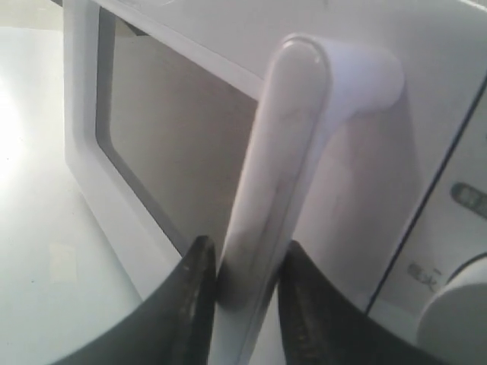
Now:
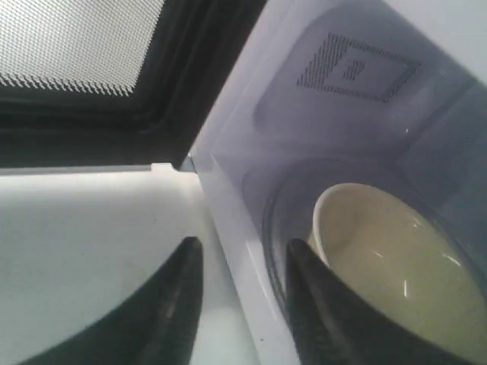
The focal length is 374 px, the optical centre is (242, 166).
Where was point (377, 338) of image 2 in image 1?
on the gripper
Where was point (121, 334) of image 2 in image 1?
on the gripper
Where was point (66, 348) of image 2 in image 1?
on the gripper
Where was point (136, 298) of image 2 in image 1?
on the gripper
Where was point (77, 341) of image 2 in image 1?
on the gripper
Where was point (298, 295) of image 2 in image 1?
on the gripper
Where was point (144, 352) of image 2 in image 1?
on the gripper
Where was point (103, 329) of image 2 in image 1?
on the gripper
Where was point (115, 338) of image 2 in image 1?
on the gripper
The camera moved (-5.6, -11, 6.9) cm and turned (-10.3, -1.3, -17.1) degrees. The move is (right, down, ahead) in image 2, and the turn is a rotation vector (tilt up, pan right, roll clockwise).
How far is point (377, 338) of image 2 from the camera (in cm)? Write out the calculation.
Same point in image 1: it moves with the camera, so can't triangulate
Depth by eye ≈ 6.7 cm
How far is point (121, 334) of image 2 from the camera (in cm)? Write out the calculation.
Same point in image 1: it moves with the camera, so can't triangulate
Depth by eye ≈ 6.7 cm
